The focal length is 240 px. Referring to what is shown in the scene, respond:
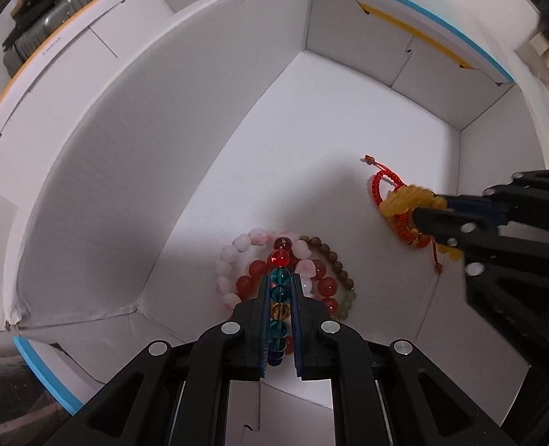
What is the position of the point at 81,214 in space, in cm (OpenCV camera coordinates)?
(-8.8, -0.5, 8.1)

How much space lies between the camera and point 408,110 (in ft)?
0.707

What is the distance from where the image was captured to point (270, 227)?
0.581ft

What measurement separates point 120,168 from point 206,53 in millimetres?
81

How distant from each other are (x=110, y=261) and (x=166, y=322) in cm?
7.1

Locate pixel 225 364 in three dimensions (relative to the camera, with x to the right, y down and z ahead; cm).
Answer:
(-1.5, 4.2, 6.0)

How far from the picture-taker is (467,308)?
122mm

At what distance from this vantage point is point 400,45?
163mm

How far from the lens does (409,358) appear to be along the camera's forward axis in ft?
0.174

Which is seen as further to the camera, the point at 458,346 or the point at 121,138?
the point at 458,346

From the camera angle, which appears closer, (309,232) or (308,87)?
(309,232)

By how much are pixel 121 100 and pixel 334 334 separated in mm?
124

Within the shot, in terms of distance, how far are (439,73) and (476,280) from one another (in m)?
0.228

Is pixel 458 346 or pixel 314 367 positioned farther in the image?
pixel 458 346

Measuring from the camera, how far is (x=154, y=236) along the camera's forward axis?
152 mm

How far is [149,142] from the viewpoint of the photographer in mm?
107

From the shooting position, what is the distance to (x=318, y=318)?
8.2cm

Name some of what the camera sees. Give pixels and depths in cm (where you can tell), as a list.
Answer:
- grey suitcase [51, 21]
- multicolour bead bracelet [280, 260]
- white cardboard box [128, 138]: 9.1 cm
